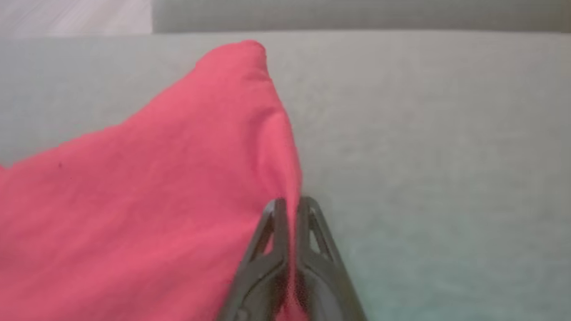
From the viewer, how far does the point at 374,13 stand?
1.389ft

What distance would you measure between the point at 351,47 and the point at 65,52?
0.248 meters

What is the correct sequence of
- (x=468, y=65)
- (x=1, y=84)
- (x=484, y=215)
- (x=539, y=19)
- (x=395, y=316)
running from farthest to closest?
(x=539, y=19)
(x=1, y=84)
(x=468, y=65)
(x=484, y=215)
(x=395, y=316)

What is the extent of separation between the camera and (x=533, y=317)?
0.418 ft

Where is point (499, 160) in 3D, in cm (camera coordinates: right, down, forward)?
(10.7, 0.0, 17.4)

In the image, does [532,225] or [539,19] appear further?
[539,19]

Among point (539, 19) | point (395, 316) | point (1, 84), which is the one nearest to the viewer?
point (395, 316)

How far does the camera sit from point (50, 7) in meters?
1.289

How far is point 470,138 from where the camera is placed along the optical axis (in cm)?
18.6

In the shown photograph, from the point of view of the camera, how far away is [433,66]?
23.4cm

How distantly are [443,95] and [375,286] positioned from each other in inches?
5.05

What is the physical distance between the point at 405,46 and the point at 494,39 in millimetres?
68

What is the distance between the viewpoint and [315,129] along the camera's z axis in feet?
0.661

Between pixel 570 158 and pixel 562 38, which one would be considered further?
pixel 562 38

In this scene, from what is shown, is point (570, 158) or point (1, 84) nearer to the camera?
point (570, 158)

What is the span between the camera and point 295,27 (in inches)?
17.74

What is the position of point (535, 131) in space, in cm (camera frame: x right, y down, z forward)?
(13.3, -1.5, 18.5)

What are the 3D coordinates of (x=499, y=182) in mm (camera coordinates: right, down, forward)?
(103, 11, 166)

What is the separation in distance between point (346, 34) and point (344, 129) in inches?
4.38

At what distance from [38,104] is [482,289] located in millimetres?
299

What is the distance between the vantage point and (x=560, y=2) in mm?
393

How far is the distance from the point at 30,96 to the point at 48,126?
52 mm

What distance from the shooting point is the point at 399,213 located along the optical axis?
16.0 cm
